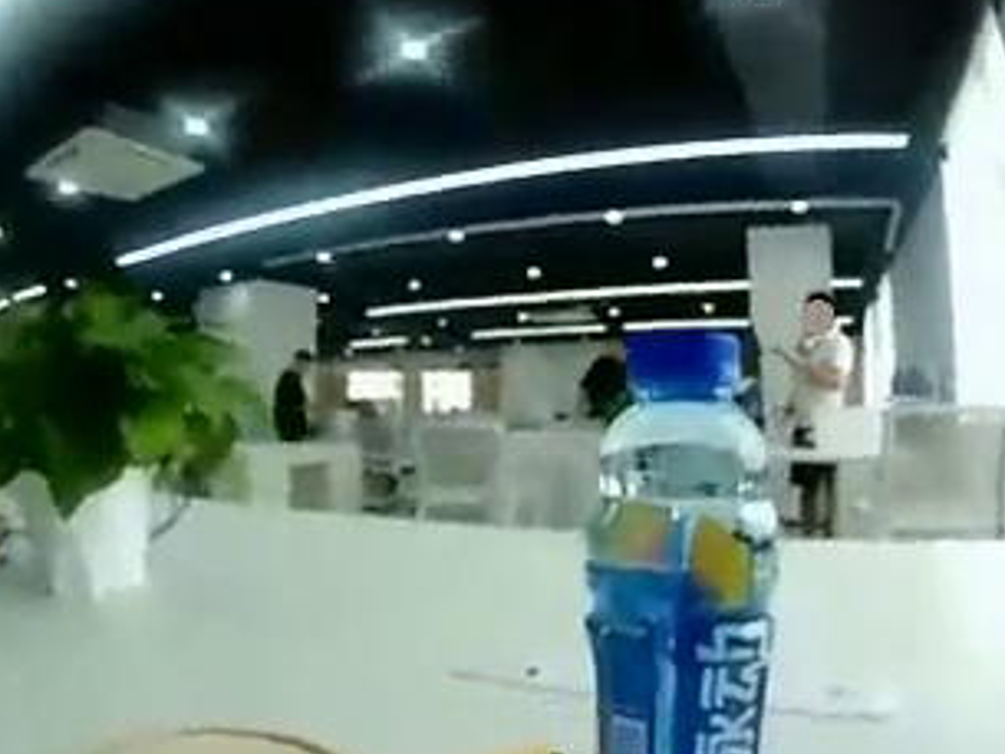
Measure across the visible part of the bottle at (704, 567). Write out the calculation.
Physical span ≈ 6.5 cm
Opposite edges: (586, 561), (777, 572)
Apparent span = √((777 - 586)² + (572 - 561)²) = 191 px
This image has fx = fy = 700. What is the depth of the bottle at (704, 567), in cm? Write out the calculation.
Depth = focal length · physical span / apparent span = 700 · 6.5 / 191 = 23.8 cm
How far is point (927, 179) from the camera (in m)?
4.192
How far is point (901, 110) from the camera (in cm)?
344.6
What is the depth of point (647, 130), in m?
3.790
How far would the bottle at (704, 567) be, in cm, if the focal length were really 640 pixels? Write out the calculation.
Depth = focal length · physical span / apparent span = 640 · 6.5 / 191 = 21.8 cm
